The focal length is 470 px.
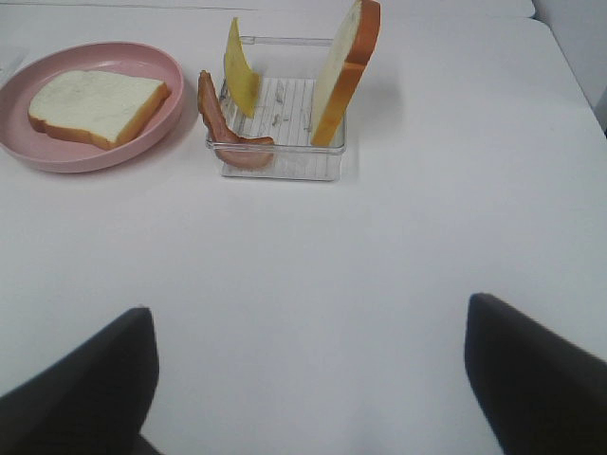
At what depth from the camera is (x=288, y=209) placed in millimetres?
453

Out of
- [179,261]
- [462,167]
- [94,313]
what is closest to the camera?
[94,313]

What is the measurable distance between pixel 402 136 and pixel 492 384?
431 millimetres

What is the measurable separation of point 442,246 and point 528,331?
1.102 feet

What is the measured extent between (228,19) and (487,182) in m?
0.425

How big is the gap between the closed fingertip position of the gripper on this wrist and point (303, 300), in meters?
0.273

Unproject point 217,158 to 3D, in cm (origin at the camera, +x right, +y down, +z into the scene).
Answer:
(-8.6, -5.1, 47.3)

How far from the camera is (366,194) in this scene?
18.24 inches

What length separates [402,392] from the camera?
0.342 metres

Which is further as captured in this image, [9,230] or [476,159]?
[476,159]

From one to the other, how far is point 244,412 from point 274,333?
62 millimetres

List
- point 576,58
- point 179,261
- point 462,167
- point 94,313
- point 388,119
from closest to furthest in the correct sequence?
point 94,313
point 179,261
point 462,167
point 388,119
point 576,58

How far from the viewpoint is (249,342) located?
36.8cm

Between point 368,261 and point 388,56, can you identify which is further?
point 388,56

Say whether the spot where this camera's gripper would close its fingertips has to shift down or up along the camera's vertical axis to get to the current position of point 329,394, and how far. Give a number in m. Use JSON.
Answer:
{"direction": "down", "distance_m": 0.101}

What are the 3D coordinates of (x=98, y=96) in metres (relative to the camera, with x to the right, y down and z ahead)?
(-0.225, -0.125, 0.524)

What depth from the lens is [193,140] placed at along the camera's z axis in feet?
1.691

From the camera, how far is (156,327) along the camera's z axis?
377mm

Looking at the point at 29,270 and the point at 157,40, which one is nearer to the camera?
the point at 29,270

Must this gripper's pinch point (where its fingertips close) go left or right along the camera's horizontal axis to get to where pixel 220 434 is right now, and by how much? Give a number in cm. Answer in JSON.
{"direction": "left", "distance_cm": 5.7}

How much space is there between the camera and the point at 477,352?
0.371 feet

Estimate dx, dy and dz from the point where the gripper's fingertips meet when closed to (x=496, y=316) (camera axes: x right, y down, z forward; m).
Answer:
(0.042, -0.008, -0.017)

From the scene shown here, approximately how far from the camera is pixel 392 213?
44.8cm

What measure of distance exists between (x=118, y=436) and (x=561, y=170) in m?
0.492

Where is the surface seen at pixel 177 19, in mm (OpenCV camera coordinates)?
(-176, -268, 671)

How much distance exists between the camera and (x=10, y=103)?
53.0 cm

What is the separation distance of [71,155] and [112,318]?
20.0 cm
